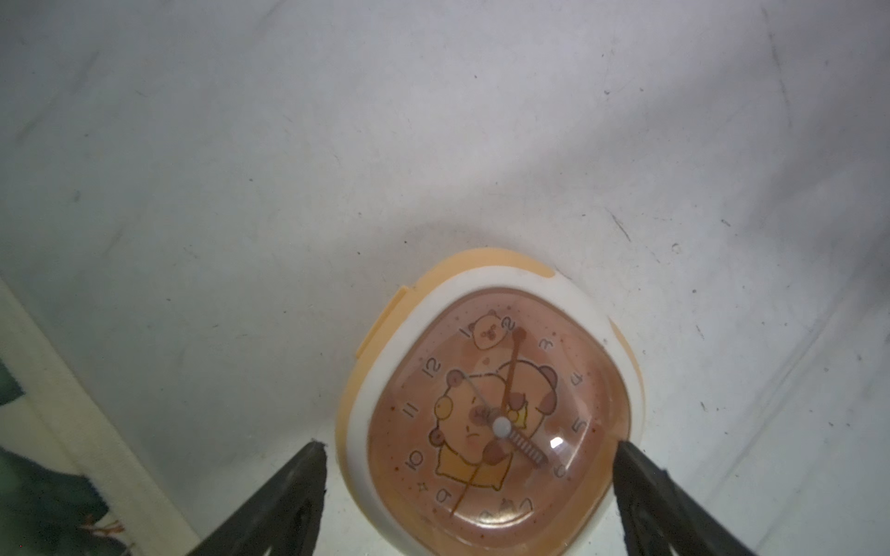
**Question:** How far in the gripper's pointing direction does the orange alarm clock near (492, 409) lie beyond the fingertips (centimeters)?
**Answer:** 0.8 centimetres

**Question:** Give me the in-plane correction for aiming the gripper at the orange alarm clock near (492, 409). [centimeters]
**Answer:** right: 1.0 centimetres / up: 0.9 centimetres

